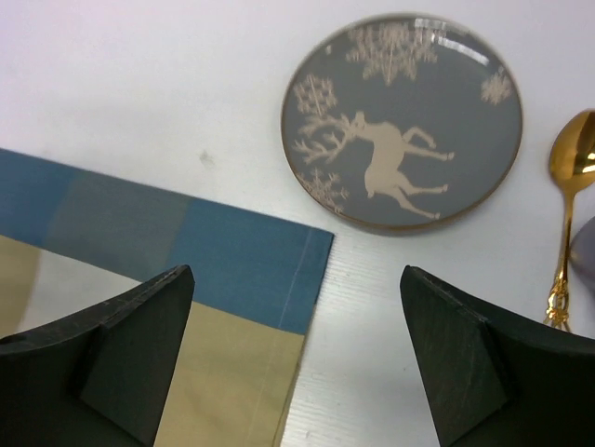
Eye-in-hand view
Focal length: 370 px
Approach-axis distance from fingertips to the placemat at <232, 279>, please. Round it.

about 4 inches

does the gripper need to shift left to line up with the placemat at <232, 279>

yep

